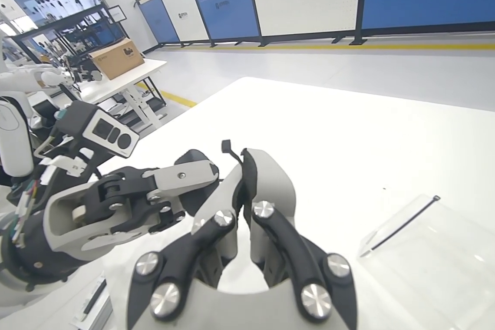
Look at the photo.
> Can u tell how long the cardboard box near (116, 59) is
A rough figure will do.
Looks like 0.29 m.
